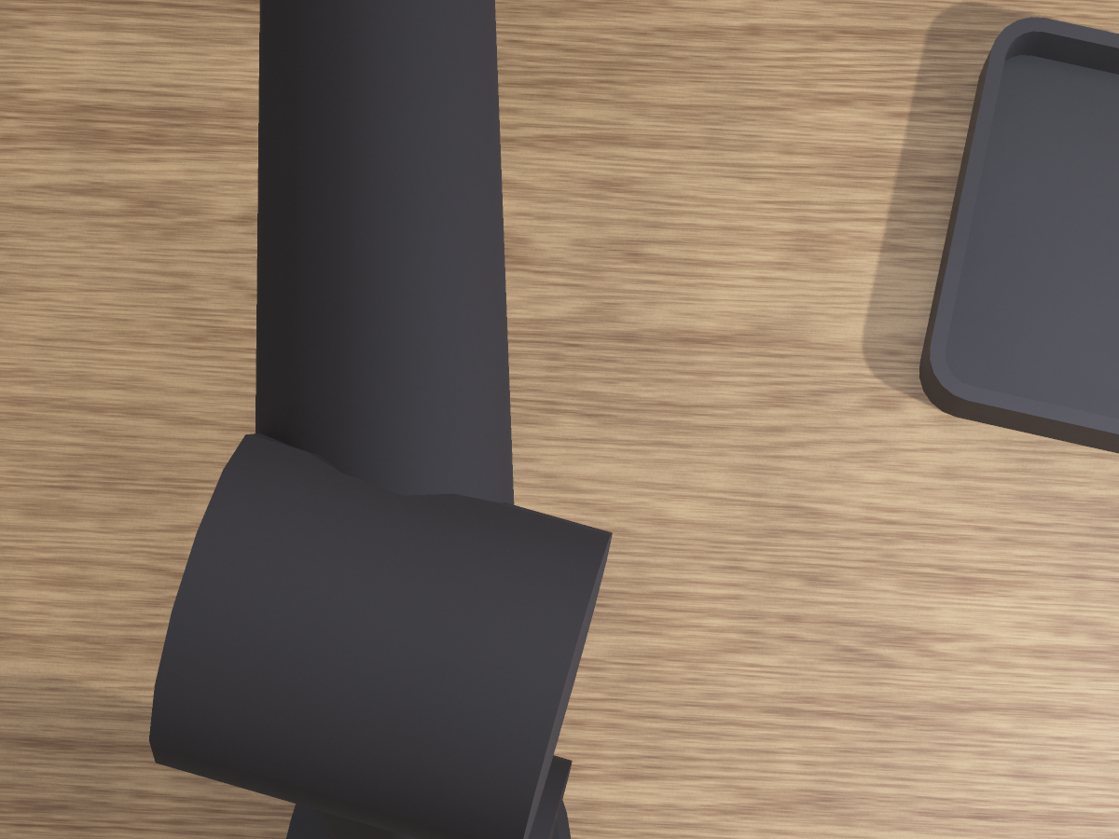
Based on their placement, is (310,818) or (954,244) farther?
(954,244)

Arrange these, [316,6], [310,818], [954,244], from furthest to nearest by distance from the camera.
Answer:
[954,244] → [310,818] → [316,6]

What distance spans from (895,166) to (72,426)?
330 mm

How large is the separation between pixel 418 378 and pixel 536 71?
1.563 ft

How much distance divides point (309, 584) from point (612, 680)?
451 mm

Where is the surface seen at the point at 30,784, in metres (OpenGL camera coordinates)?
(-0.194, -0.134, -0.958)

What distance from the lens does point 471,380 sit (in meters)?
0.565

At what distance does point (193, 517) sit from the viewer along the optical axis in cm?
97.9

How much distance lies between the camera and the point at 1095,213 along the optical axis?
1001 millimetres

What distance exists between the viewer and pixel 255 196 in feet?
3.298

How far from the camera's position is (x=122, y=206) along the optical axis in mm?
1004

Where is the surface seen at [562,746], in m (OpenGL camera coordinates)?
(0.001, -0.120, -0.961)

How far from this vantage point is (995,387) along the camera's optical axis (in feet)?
3.238

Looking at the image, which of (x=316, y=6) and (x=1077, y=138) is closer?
(x=316, y=6)

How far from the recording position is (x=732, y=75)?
3.333 ft

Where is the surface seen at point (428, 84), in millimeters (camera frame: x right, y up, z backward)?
(-30, 76, -592)

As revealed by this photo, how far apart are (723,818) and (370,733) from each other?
0.450 metres

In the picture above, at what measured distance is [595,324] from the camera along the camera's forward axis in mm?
995

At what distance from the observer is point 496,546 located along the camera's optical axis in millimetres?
534

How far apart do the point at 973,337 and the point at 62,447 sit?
34.7cm

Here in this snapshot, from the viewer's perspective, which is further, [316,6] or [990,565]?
[990,565]

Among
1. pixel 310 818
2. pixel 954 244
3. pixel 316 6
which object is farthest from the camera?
pixel 954 244

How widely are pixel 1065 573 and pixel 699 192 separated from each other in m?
0.200
